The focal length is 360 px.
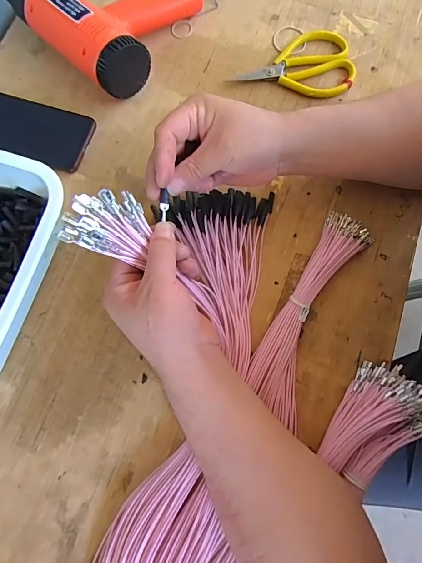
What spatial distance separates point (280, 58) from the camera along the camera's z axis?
44.3cm

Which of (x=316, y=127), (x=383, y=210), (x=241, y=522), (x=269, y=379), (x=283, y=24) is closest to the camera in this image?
(x=241, y=522)

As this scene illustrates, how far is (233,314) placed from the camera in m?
0.381

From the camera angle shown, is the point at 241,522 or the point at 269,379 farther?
the point at 269,379

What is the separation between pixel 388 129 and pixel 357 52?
0.192m

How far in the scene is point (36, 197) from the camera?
417mm

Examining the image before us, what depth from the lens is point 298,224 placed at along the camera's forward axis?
1.348 feet

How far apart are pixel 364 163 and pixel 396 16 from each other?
27.6 cm

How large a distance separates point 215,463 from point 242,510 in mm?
37

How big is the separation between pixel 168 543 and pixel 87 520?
88mm

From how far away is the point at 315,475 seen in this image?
305mm

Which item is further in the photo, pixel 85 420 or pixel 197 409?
pixel 85 420

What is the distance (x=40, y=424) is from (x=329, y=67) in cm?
53.9

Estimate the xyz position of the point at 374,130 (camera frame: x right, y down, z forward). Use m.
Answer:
(0.164, -0.152, 0.331)

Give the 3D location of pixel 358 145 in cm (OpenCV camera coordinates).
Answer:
(15.0, -13.9, 33.9)

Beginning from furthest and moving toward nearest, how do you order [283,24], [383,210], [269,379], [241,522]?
[283,24] > [383,210] > [269,379] > [241,522]

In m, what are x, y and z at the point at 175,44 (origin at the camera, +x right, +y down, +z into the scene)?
(-0.046, -0.325, 0.472)

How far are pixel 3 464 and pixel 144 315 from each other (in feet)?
0.790

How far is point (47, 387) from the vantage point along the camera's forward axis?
15.97 inches

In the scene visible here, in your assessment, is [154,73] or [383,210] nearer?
[383,210]

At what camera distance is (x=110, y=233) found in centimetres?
30.5

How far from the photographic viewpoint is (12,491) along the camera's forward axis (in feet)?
1.275

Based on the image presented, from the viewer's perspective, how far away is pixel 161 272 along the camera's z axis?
29.6cm
